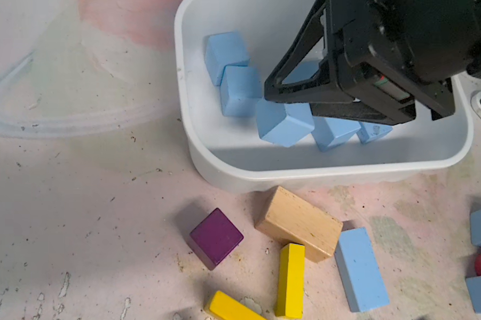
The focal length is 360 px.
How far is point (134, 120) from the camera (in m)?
0.309
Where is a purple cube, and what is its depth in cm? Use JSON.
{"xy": [215, 236], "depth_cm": 26.0}
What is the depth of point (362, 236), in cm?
30.1
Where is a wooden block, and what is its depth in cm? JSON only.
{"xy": [297, 223], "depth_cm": 27.7}
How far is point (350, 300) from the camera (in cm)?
28.7
